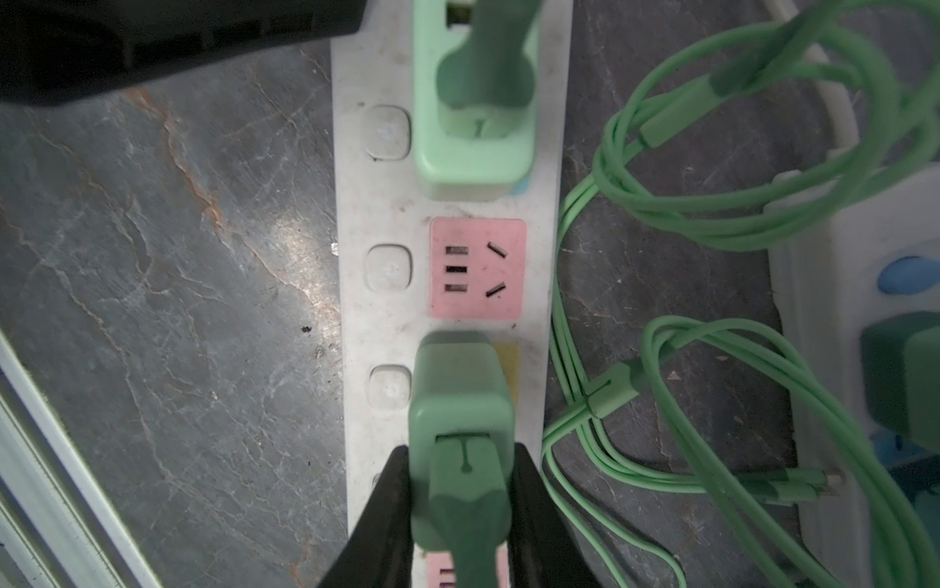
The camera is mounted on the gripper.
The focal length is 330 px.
The pink socket width? No need to be exact. -> 3 cm.
What's the camera depth reading for the pink socket? No need to be exact. -> 12 cm.
If I drew a straight line from the pink socket near (x=478, y=268) to the white power strip near (x=350, y=305), how long would it be? No need to be exact. -> 5 cm.
Is the green plug nearer the camera than the white power strip, or is it the reverse? -> The green plug.
